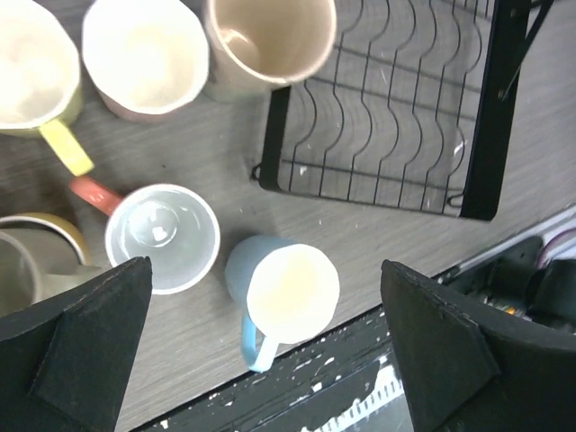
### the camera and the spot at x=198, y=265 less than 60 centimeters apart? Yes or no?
Yes

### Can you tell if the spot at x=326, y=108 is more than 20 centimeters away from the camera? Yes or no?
Yes

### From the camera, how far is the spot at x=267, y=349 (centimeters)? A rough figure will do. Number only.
32

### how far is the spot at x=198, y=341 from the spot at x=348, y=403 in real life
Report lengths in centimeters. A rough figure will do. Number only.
21

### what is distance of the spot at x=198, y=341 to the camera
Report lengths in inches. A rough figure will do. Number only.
16

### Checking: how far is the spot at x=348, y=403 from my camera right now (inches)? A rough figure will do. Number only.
19

